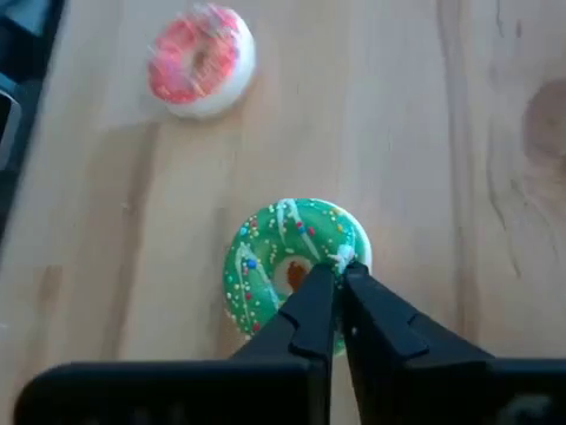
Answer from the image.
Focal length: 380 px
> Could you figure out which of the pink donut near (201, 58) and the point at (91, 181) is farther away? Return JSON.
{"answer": "point at (91, 181)"}
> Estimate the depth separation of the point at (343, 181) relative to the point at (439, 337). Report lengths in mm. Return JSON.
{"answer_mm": 66}
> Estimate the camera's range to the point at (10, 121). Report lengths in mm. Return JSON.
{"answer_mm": 208}
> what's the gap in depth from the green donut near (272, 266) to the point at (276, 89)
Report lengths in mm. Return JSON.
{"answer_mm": 41}
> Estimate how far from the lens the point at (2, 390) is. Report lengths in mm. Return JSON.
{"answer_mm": 176}
